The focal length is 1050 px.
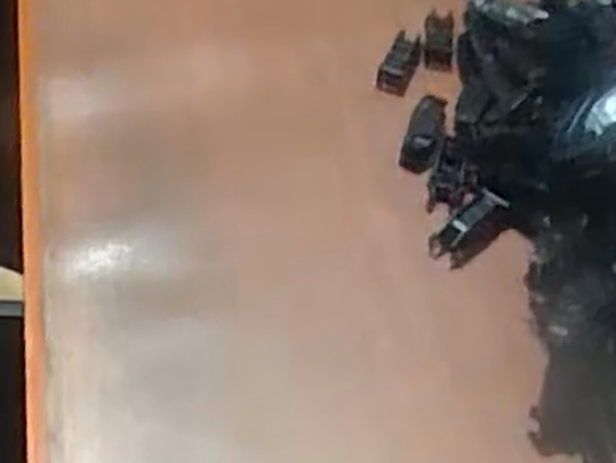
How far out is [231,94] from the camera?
0.59 metres

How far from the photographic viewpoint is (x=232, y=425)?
0.44m

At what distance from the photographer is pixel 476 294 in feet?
1.66

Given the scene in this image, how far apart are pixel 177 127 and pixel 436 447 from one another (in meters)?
0.23

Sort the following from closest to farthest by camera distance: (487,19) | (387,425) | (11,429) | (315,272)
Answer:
1. (387,425)
2. (315,272)
3. (487,19)
4. (11,429)

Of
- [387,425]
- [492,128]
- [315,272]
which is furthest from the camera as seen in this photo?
[492,128]

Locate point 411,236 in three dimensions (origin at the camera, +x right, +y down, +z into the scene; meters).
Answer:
(0.053, 0.002, 0.536)

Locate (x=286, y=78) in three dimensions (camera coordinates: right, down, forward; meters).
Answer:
(-0.012, -0.088, 0.598)

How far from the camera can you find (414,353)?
1.573 ft

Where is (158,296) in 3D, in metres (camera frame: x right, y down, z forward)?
(-0.068, 0.030, 0.485)

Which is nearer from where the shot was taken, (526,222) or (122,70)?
(526,222)

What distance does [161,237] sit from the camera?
51.0 cm

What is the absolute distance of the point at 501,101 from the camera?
59.2cm

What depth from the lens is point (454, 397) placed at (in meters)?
0.46

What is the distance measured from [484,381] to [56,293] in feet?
0.64

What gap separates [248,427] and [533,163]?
0.21 m

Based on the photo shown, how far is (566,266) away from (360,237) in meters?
0.10

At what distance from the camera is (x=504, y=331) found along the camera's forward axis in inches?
19.29

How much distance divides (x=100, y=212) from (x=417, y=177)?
170 mm

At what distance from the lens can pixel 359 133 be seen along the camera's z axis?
0.58 metres

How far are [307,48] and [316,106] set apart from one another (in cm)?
5.4

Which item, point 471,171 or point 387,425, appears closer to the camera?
point 387,425

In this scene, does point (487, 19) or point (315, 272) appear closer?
point (315, 272)
